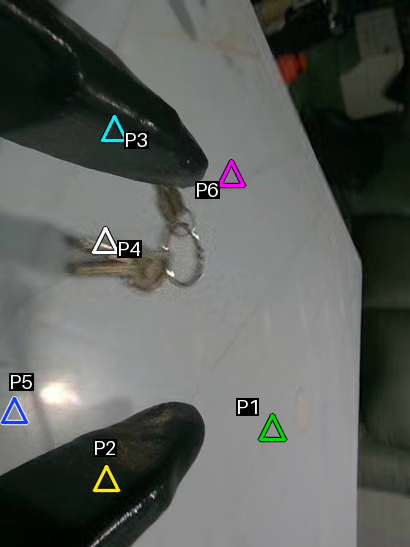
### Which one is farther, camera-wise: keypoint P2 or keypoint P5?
keypoint P5

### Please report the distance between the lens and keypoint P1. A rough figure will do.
12in

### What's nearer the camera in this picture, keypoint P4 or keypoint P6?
keypoint P4

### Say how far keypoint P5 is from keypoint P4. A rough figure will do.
3in

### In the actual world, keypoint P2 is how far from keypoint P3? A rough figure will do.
3in

